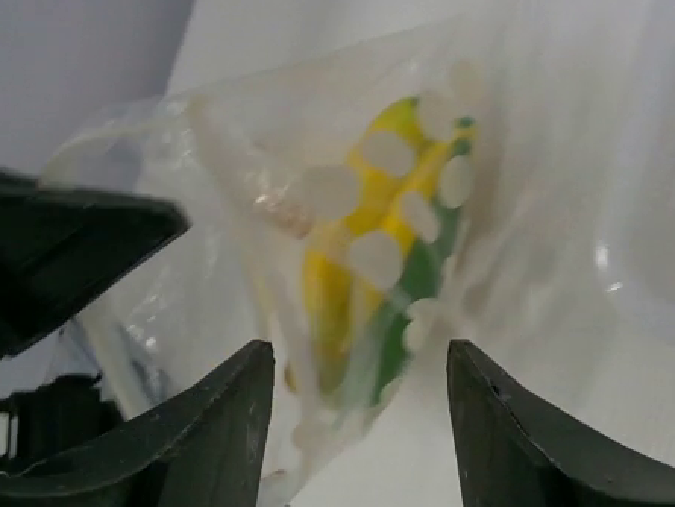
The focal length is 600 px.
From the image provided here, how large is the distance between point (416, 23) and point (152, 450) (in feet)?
1.42

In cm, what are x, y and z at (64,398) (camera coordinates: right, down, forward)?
(-24.0, 12.8, 53.4)

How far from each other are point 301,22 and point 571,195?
326 mm

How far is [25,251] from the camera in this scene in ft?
0.80

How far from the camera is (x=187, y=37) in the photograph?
0.70 metres

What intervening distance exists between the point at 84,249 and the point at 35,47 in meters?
0.58

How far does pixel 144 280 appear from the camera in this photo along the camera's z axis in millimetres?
667

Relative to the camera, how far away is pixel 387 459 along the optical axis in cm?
40.7

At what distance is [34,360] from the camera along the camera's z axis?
83.6 centimetres

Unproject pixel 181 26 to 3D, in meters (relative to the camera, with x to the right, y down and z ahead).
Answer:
(-0.209, -0.305, 0.818)

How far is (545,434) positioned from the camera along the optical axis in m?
0.09

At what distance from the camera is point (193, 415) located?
0.10m

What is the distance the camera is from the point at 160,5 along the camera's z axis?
0.79 meters

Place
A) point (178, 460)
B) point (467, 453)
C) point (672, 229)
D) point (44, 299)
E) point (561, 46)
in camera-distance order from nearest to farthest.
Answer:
point (178, 460) → point (467, 453) → point (44, 299) → point (672, 229) → point (561, 46)

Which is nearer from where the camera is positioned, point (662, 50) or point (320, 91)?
point (662, 50)

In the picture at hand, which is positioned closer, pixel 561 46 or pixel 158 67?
pixel 561 46

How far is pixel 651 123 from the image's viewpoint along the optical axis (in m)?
0.32

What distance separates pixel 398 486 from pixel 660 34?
32.2 cm

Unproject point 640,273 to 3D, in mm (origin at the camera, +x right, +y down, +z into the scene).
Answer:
(163, 11, 308)

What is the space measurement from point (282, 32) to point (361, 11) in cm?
10.3

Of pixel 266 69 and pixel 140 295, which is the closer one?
pixel 266 69

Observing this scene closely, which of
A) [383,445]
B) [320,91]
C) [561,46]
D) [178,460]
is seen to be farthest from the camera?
[320,91]

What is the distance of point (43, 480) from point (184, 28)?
84.1cm
